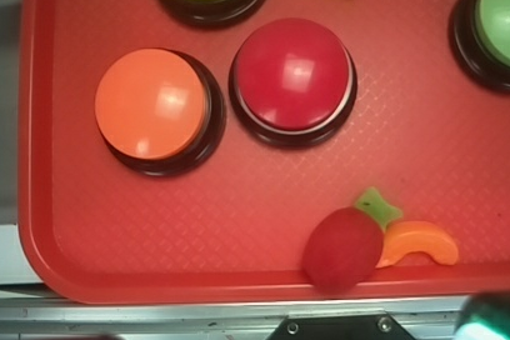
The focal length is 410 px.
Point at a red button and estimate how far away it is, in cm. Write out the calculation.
Location: (291, 73)
Opposite edges: (242, 102), (346, 50)
Size in pixels = sqrt((346 - 242)^2 + (102 - 50)^2) = 116 px
Physical size ≈ 7.6 cm
Distance = focal length * physical size / size in pixels = 410 * 7.6 / 116 = 26.9 cm
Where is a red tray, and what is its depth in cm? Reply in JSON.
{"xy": [505, 170], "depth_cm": 29.2}
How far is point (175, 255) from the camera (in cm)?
28.4
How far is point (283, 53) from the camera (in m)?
0.26
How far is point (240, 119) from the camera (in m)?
0.28
